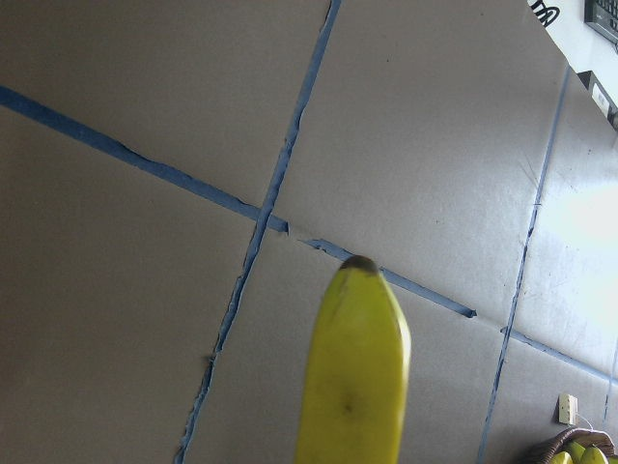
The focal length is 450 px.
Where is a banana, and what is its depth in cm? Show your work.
Position in the image: (354, 393)
Edge pixels: (308, 357), (408, 370)
Size in the image = √((408 - 308)² + (370 - 357)²) = 101 px
Physical size ≈ 2.8 cm
Depth = focal length × physical size / size in the image = 450 × 2.8 / 101 = 12.5 cm
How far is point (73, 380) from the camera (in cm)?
26.6
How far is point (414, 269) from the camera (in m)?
0.454
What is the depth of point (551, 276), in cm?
64.0
